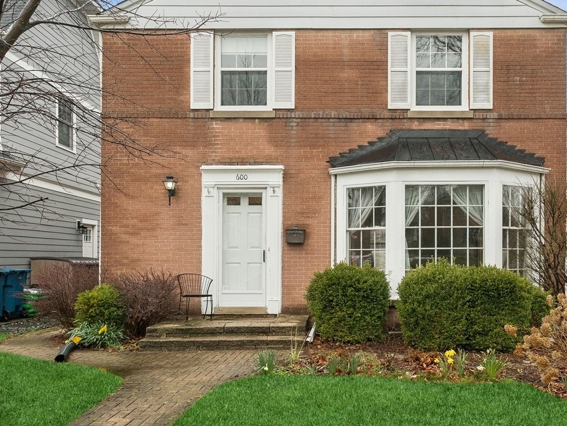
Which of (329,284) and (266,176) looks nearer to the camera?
(329,284)

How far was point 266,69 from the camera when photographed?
33.9ft

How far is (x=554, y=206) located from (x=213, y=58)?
6.58 m

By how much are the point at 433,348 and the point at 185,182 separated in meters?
5.47

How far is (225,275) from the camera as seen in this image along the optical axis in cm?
1011

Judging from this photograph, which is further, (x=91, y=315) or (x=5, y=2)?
(x=91, y=315)

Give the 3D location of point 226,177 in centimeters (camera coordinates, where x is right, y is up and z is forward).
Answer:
(-100, 63, 1006)

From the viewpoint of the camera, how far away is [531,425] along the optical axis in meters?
4.24

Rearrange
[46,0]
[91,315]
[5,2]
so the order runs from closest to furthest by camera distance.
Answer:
[5,2] → [91,315] → [46,0]

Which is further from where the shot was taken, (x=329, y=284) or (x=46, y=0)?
(x=46, y=0)

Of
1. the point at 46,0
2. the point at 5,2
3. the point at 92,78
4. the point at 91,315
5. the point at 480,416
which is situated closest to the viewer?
the point at 480,416

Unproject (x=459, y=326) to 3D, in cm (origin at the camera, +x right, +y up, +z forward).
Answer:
(244, -157, 702)

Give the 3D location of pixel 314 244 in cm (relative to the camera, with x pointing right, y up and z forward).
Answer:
(60, -59, 975)

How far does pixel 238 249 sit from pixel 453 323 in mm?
4491

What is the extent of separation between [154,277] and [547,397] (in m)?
6.85

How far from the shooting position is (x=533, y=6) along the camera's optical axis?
31.4 ft

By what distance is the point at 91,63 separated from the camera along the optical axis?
13.2 metres

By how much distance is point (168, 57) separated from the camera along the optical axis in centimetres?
1043

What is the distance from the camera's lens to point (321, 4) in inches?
398

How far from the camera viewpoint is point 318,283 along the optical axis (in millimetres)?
8095

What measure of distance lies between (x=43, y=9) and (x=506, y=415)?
47.9ft

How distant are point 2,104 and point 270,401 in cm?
367

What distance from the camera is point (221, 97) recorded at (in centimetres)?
1044
